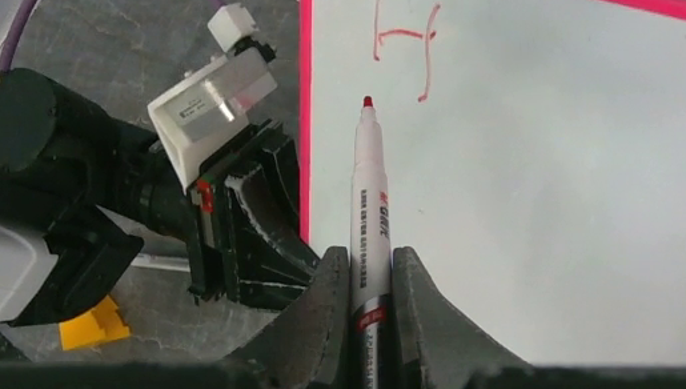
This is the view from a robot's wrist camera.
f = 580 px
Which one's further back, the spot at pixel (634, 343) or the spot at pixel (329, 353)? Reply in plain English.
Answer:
That's the spot at pixel (634, 343).
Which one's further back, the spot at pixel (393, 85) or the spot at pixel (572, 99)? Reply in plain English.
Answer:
That's the spot at pixel (393, 85).
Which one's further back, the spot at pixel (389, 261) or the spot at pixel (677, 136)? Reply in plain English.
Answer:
That's the spot at pixel (677, 136).
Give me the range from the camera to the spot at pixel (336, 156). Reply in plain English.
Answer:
The spot at pixel (336, 156) sits about 28.7 centimeters away.
